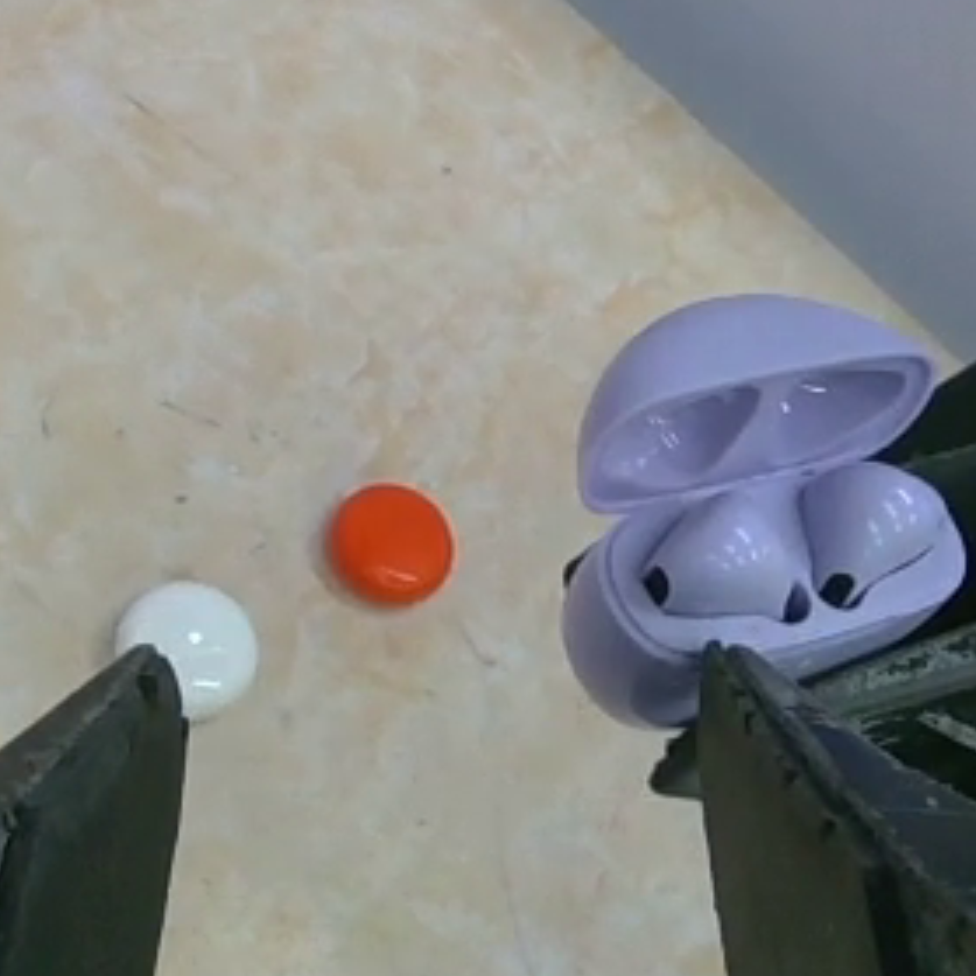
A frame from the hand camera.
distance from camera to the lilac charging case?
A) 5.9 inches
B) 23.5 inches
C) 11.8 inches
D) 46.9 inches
A) 5.9 inches
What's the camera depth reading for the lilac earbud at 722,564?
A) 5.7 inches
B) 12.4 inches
A) 5.7 inches
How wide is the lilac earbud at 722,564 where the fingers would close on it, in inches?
0.6 inches
